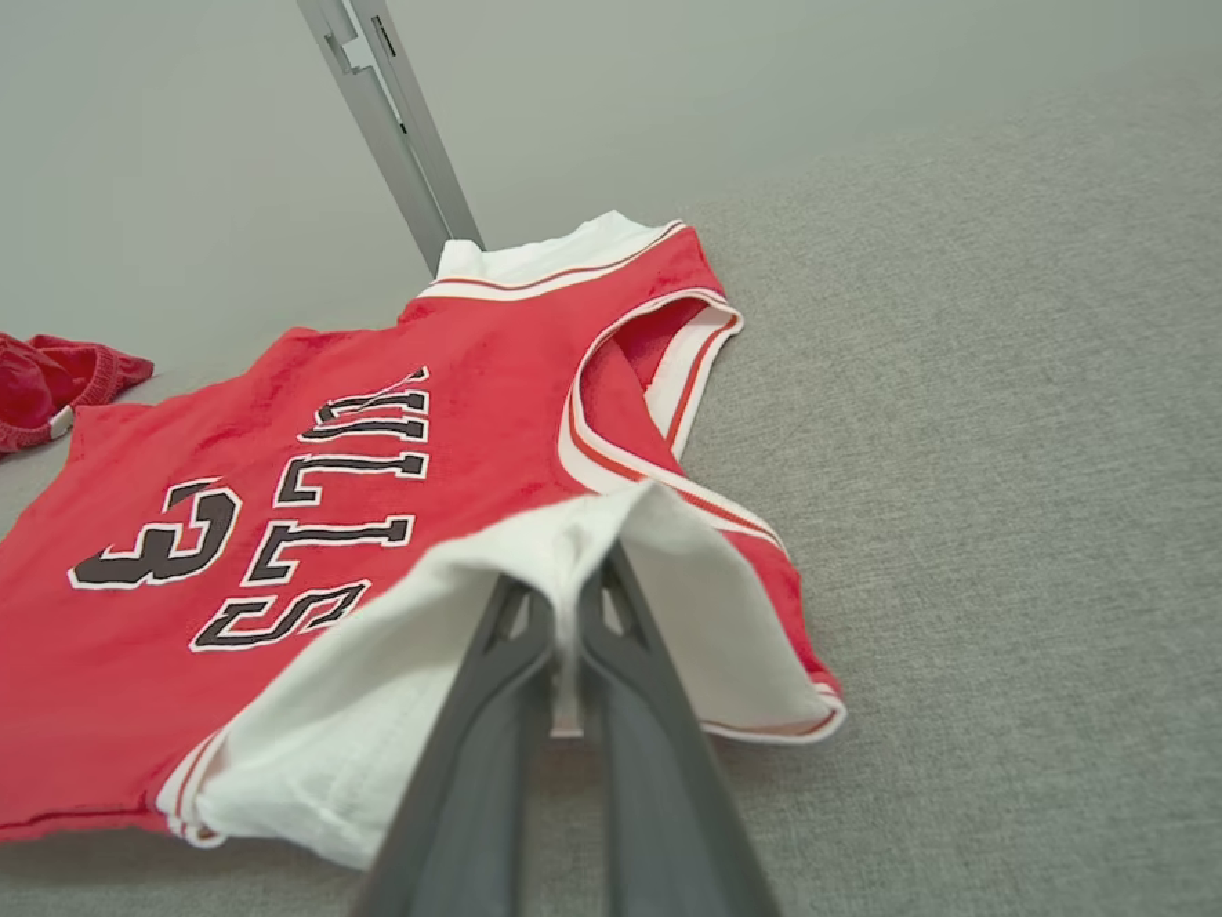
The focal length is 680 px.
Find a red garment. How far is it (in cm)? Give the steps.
Location: (8, 381)
Edges: (5, 334), (46, 441)
Span in the image = sqrt((46 - 5)^2 + (441 - 334)^2) = 115 px
Real span ≈ 7.8 cm
Distance = focal length * real span / span in the image = 680 * 7.8 / 115 = 46.1 cm
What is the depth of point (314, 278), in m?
0.803
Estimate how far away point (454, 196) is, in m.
0.735
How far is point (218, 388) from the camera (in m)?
0.408
